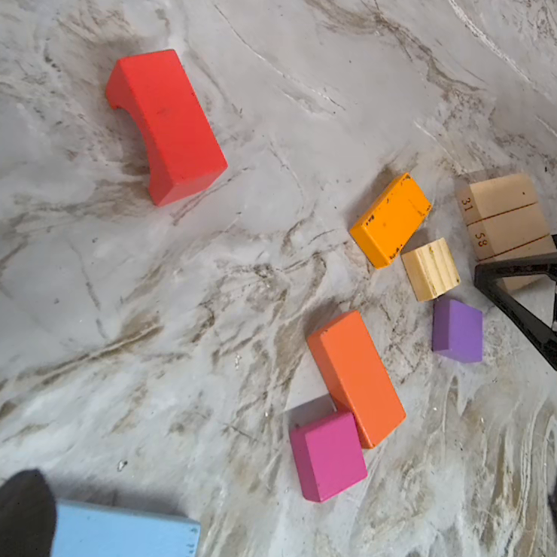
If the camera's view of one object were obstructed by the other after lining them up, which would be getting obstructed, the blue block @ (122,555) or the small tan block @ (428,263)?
The small tan block.

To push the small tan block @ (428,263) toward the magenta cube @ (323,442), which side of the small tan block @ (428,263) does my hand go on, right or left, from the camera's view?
Right.

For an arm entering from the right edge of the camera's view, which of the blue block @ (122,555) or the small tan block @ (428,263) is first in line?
The small tan block.

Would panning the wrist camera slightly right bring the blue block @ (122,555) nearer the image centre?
No.

